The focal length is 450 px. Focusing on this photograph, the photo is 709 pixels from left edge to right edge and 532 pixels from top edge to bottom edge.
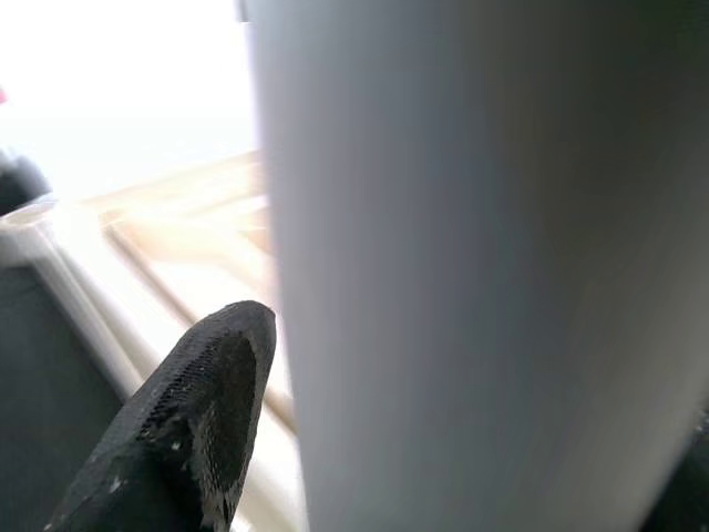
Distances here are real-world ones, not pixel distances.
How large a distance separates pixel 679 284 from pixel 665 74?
0.078 ft

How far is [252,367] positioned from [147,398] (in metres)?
0.018

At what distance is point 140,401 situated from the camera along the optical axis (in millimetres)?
61

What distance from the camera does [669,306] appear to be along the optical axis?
53 mm

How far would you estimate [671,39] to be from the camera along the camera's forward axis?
4.4 centimetres

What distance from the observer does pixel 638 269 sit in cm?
5.3

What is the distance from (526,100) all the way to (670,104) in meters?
0.014

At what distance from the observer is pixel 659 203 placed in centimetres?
5.0

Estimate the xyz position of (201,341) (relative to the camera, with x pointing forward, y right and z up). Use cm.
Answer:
(7.4, -2.6, -1.3)

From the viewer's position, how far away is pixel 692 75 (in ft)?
0.148

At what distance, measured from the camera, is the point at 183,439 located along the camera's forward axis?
5.9 cm

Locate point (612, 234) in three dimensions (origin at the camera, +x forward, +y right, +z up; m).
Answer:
(0.051, 0.029, 0.003)

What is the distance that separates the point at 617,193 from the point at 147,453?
65 mm

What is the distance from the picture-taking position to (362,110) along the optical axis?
60 millimetres

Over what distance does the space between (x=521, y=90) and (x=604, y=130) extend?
0.033ft

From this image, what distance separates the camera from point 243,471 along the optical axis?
7.0 centimetres

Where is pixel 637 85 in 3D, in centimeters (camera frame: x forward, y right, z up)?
(4.5, 2.8, 1.8)
